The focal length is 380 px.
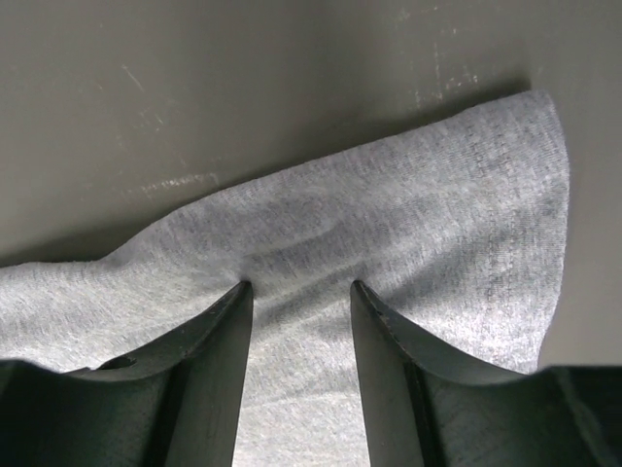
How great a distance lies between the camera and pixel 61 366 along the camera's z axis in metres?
0.188

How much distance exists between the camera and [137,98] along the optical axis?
0.108m

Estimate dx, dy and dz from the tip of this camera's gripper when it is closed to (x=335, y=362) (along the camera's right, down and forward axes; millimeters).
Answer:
(15, 38, 28)

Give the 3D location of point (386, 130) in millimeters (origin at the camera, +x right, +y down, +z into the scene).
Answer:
(22, -31, 111)

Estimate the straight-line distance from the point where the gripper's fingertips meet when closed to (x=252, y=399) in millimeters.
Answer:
89

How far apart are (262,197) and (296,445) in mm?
175

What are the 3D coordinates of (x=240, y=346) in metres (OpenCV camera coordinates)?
(-0.022, 0.035, 0.121)

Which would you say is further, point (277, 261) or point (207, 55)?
point (277, 261)

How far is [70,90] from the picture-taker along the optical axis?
10.7cm

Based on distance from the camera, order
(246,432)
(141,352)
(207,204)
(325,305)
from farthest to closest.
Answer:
(246,432) > (325,305) > (207,204) > (141,352)

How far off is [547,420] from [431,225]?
0.099 metres

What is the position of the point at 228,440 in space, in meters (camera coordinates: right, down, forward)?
(-0.023, 0.056, 0.105)

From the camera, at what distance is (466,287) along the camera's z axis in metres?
0.144

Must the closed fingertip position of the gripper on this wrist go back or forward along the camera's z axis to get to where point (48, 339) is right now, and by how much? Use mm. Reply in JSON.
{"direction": "forward", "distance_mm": 21}

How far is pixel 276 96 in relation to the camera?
0.106 metres

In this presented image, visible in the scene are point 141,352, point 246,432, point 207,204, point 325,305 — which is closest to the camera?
point 141,352

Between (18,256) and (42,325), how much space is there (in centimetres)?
3.8

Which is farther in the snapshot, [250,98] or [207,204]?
[207,204]

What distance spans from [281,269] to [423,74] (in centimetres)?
8.2

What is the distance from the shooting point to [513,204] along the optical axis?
122 mm

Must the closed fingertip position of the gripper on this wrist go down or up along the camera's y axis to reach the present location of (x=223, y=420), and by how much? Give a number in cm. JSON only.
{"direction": "down", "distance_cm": 2.7}

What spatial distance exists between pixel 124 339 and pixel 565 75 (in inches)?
7.59

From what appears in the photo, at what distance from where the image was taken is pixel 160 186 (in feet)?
0.410

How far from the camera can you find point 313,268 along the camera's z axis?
0.144 meters

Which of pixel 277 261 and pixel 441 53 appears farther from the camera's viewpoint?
pixel 277 261

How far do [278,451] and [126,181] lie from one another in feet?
0.641

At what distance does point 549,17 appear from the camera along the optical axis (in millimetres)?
92
